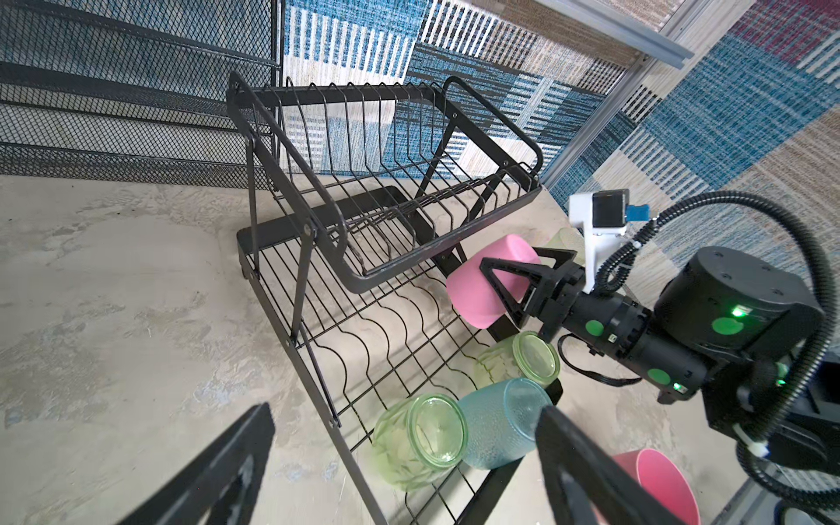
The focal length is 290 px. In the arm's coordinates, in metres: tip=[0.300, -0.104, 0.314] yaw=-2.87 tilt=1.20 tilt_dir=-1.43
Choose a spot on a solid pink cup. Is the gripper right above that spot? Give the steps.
Solid pink cup: pixel (477, 303)
Spot straight below the gripper: (311, 497)
Error right in the picture ≈ 0.159 m
Error up in the picture ≈ 0.176 m
Picture right, in the arm's axes = (cos(yaw), sin(yaw)) = (cos(-2.87), sin(-2.87)) = (-0.963, -0.268)
Picture up, in the arm's axes = (-sin(yaw), cos(yaw)) = (0.268, -0.963)
Move = error right · picture right + error up · picture up = 0.159 · (-0.963, -0.268) + 0.176 · (0.268, -0.963) = (-0.106, -0.212) m
New position = tip + move = (0.300, -0.104) + (-0.106, -0.212) = (0.194, -0.316) m
Length of the move = √((-0.106)² + (-0.212)²) = 0.237 m
Lined up (within 0.02 m)? 0.237 ≥ 0.02, so no
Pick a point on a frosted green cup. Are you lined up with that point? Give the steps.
Frosted green cup: pixel (418, 436)
Spot straight below the gripper: (311, 497)
Error right in the picture ≈ 0.080 m
Error up in the picture ≈ 0.036 m
Picture right, in the arm's axes = (cos(yaw), sin(yaw)) = (cos(-2.87), sin(-2.87)) = (-0.963, -0.268)
Picture up, in the arm's axes = (-sin(yaw), cos(yaw)) = (0.268, -0.963)
Move = error right · picture right + error up · picture up = 0.080 · (-0.963, -0.268) + 0.036 · (0.268, -0.963) = (-0.067, -0.056) m
New position = tip + move = (0.300, -0.104) + (-0.067, -0.056) = (0.233, -0.160) m
Length of the move = √((-0.067)² + (-0.056)²) = 0.087 m
Lined up (within 0.02 m)? 0.087 ≥ 0.02, so no
